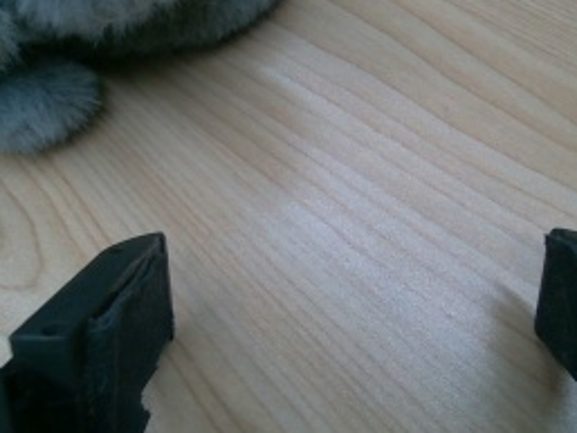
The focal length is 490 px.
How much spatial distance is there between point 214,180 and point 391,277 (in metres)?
0.049

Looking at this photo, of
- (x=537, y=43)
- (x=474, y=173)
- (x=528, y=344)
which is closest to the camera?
(x=528, y=344)

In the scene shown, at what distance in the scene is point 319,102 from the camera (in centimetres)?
13.3

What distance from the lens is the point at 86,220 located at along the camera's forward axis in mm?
117

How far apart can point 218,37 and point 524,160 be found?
9.1cm

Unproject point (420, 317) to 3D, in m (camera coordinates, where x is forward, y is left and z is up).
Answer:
(0.102, -0.028, -0.022)

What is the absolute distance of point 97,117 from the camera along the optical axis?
134 mm

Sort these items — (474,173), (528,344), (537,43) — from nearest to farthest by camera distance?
(528,344), (474,173), (537,43)

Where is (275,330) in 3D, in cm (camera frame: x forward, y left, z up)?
(10.3, 0.3, -2.4)

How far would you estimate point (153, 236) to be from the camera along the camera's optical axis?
0.081 metres

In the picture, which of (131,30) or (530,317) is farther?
(131,30)

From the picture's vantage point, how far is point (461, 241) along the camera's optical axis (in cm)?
11.1

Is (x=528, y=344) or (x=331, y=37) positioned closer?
(x=528, y=344)

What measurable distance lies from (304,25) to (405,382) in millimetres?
107

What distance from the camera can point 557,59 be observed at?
13.8cm

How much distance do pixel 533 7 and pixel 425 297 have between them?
0.106m

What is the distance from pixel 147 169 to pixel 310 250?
0.047 meters

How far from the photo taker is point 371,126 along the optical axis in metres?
0.128

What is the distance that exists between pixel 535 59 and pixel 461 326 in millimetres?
86

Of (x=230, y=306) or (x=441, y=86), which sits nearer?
(x=230, y=306)

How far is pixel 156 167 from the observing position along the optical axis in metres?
0.125

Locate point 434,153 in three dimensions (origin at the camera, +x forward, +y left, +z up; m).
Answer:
(0.123, -0.037, 0.016)

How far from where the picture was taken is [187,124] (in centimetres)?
13.1
